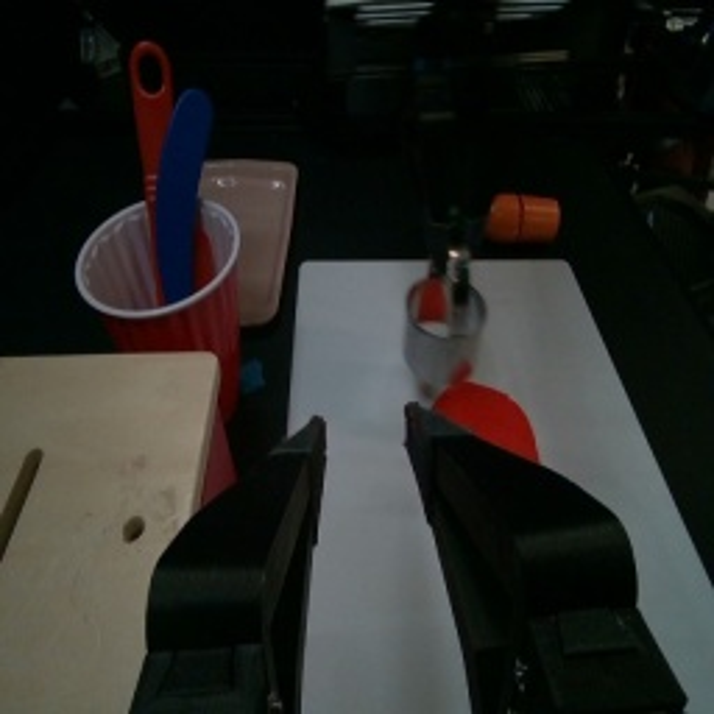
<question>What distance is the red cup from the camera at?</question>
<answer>30.9 centimeters</answer>
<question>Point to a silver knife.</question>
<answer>no silver knife in view</answer>
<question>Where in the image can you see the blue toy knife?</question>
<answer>(182, 182)</answer>
